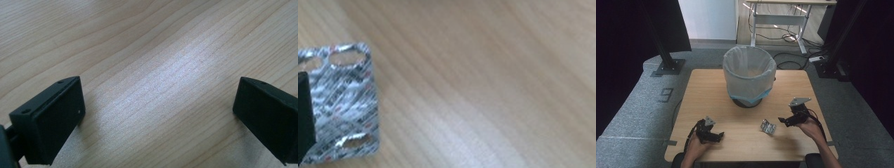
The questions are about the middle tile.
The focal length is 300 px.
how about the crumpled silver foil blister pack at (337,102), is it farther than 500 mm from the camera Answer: No
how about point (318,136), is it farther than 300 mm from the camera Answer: No
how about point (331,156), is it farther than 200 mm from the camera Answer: No
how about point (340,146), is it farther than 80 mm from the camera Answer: Yes
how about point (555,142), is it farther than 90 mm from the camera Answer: Yes
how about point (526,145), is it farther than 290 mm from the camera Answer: No
